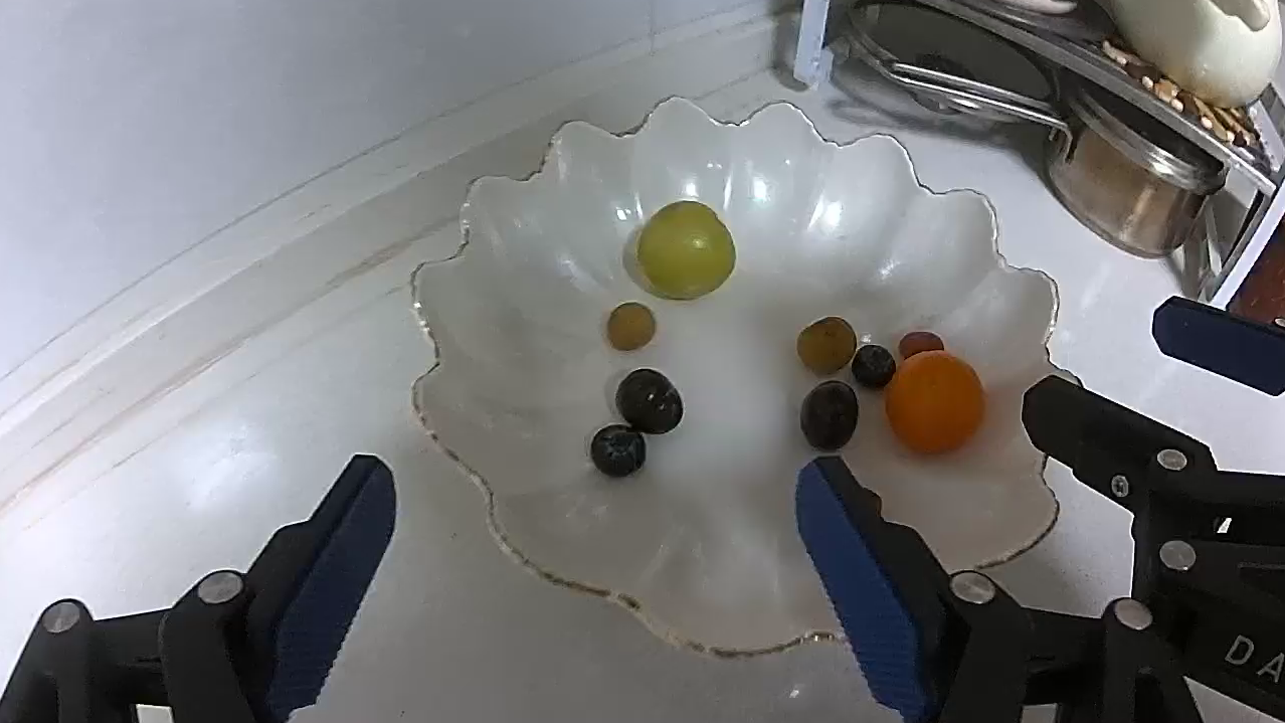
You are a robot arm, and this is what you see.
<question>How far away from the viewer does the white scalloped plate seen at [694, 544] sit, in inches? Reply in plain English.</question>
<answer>From the viewpoint of this photo, the white scalloped plate seen at [694, 544] is 8.9in away.</answer>
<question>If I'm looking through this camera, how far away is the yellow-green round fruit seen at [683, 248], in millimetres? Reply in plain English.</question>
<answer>The yellow-green round fruit seen at [683, 248] has a depth from the camera of 281mm.</answer>
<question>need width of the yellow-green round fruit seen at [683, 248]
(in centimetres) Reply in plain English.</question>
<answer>The yellow-green round fruit seen at [683, 248] is approximately 4.6cm in width.</answer>
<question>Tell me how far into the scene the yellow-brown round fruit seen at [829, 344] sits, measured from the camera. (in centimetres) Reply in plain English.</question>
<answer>From the lens, the yellow-brown round fruit seen at [829, 344] is about 26.8cm away.</answer>
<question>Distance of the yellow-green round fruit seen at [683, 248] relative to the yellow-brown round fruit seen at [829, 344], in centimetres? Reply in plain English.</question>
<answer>The 3D distance between the yellow-brown round fruit seen at [829, 344] and the yellow-green round fruit seen at [683, 248] comes to 8.0cm.</answer>
